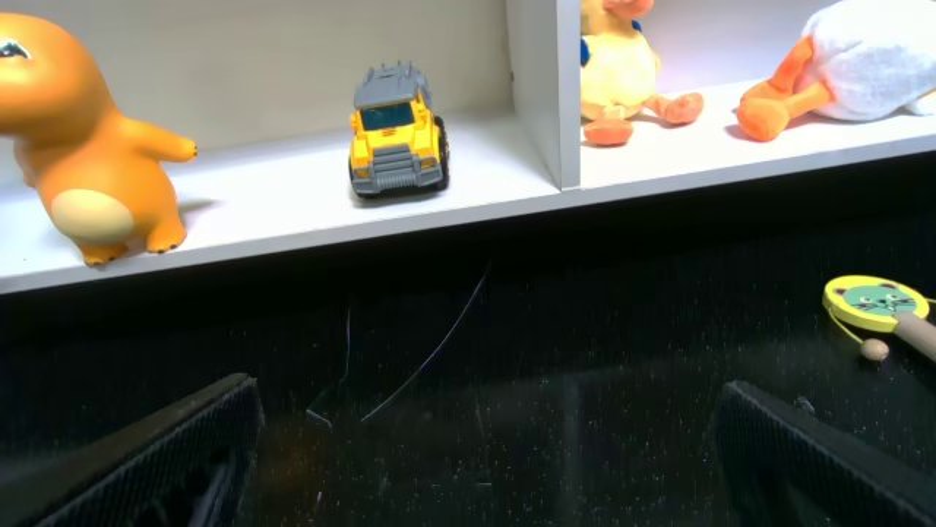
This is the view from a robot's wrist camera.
<question>Robot, how far are your fingertips from the rattle drum at (879, 308)? A rough figure will do.</question>
<answer>32 cm</answer>
